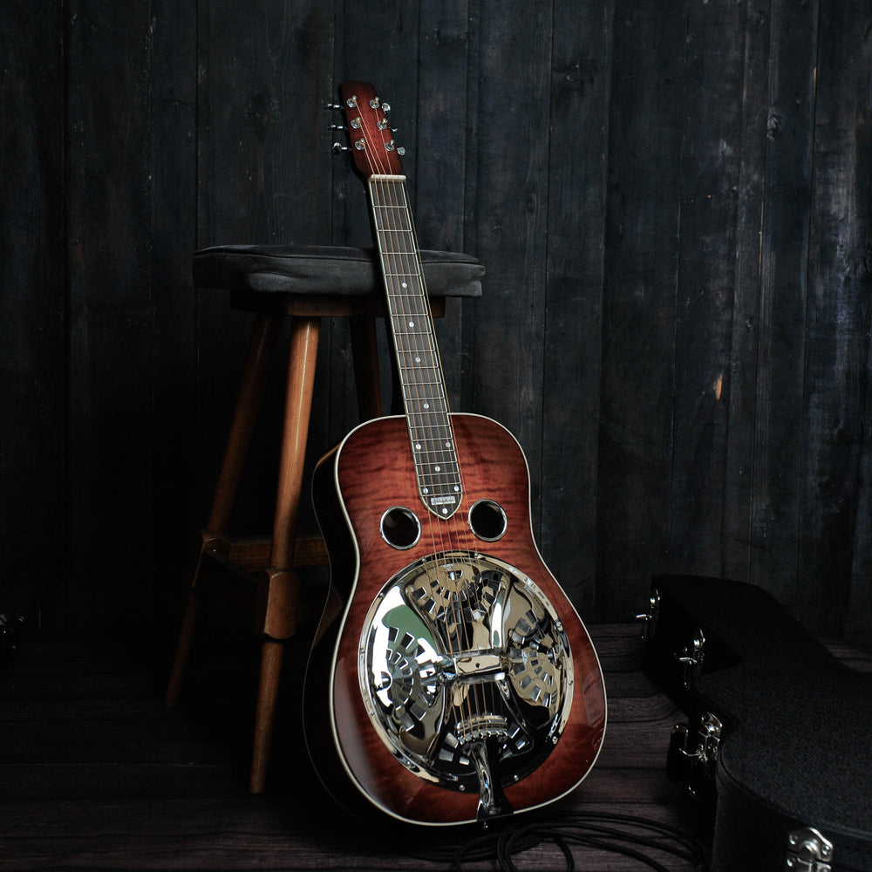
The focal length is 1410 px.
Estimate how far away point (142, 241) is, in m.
2.31
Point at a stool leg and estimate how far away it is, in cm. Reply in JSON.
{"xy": [283, 541], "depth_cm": 184.2}
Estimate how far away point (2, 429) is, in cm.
232.2
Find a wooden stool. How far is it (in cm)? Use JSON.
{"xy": [303, 303], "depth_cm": 184.7}
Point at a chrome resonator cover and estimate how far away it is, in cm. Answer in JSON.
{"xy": [465, 671], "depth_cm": 168.1}
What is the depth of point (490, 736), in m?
1.67
